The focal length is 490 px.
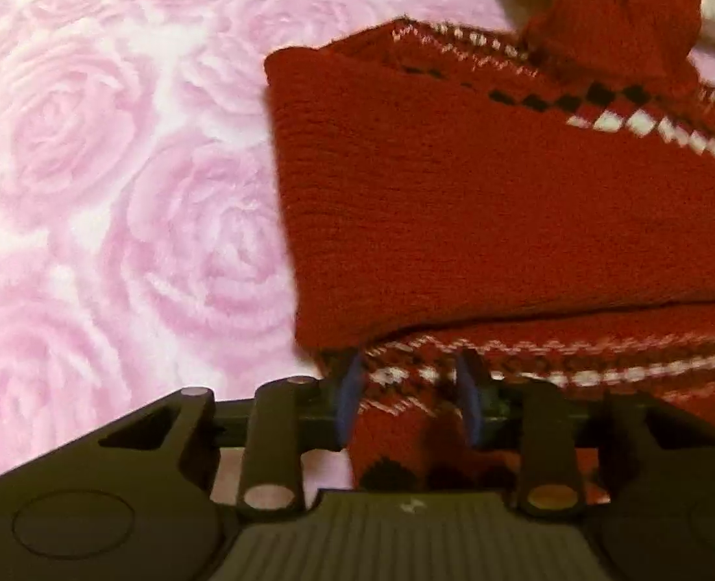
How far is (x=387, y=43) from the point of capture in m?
0.26

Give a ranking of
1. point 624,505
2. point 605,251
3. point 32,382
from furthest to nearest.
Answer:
1. point 605,251
2. point 32,382
3. point 624,505

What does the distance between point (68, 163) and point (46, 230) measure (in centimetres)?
4.4

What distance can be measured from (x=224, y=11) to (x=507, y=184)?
232 millimetres

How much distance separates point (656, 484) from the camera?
2.55 inches

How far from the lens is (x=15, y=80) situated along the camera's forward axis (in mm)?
254

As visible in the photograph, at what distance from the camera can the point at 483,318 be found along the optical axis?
8.39 inches

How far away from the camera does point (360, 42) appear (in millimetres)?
258

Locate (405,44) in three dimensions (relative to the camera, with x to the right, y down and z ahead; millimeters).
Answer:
(26, -143, 260)

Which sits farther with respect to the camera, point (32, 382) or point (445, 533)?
point (32, 382)

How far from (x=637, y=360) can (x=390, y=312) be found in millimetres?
126

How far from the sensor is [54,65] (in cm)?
26.5

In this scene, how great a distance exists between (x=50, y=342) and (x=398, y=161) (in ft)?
0.63

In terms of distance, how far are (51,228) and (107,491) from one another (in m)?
0.20

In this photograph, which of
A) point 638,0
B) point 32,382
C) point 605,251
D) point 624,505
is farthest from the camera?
point 638,0

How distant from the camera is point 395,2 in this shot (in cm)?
31.8

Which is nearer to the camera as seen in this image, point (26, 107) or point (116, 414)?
point (116, 414)

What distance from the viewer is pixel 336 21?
0.30 m

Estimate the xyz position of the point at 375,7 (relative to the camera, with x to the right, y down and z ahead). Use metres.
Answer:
(0.010, -0.204, 0.314)

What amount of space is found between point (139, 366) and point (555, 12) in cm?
32.1

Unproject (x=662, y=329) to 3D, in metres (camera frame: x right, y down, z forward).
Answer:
(0.157, 0.023, 0.220)

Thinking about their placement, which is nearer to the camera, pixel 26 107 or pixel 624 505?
pixel 624 505

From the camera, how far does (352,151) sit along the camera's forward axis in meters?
0.24
